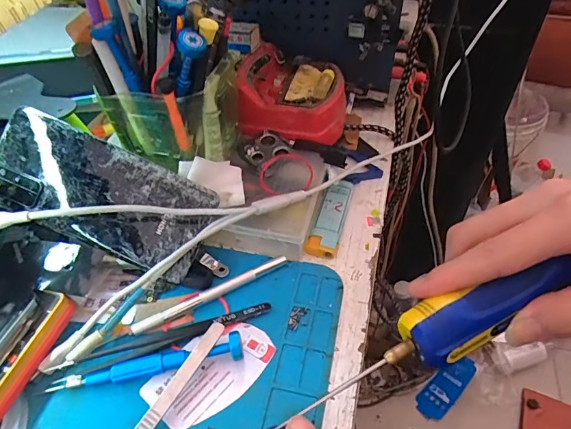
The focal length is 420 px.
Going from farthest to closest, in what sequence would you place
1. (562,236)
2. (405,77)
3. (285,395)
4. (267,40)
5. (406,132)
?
1. (406,132)
2. (267,40)
3. (405,77)
4. (285,395)
5. (562,236)

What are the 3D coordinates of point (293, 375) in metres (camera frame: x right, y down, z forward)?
(0.005, 0.096, 0.249)

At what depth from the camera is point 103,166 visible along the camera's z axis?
288mm

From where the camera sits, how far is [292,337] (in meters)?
0.265

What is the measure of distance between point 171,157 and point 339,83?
0.175m

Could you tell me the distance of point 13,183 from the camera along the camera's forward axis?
0.286 m

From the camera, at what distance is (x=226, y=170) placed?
12.71 inches

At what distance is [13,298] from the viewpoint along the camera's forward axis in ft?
0.871

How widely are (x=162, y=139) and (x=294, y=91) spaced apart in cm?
13.0

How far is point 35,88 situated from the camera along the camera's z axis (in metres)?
0.333

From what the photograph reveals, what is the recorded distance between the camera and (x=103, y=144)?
0.290 m

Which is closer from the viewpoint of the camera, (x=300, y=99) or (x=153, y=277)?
(x=153, y=277)

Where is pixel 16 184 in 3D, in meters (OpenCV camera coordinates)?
(-0.185, -0.021, 0.286)

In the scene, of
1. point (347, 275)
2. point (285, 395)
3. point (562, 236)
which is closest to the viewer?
point (562, 236)

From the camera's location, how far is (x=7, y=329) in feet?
0.830

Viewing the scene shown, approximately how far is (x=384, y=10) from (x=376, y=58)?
0.166 feet

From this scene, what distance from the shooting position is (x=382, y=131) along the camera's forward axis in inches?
16.03

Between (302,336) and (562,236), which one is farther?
(302,336)

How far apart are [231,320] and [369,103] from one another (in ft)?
0.907

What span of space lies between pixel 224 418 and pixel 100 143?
19.7 centimetres

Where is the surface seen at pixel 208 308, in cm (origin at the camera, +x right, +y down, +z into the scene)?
(-5.2, 6.3, 28.0)

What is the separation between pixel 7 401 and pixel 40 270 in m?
0.081

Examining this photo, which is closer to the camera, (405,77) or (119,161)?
(119,161)
